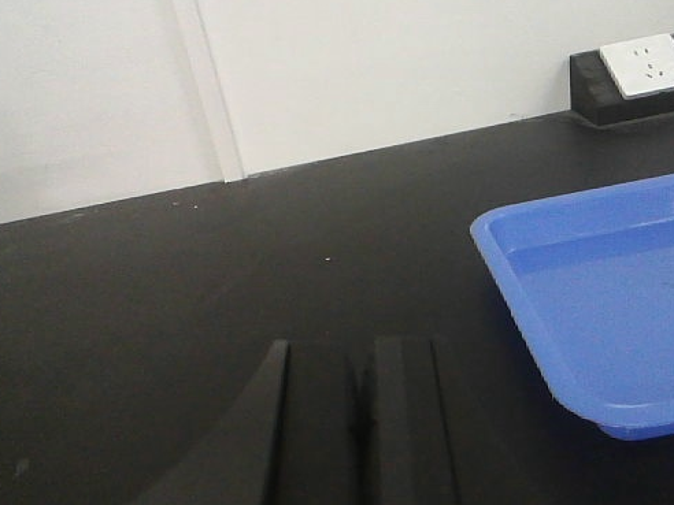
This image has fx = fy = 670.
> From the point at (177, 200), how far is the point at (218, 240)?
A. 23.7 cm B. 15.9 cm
B
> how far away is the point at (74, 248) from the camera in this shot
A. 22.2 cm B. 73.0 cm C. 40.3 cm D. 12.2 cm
B
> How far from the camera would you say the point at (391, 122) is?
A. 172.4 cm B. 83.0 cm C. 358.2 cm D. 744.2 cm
B
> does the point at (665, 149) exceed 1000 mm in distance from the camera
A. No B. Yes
A
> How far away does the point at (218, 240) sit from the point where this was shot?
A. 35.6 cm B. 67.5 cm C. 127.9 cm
B
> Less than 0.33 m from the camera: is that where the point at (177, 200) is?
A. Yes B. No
B
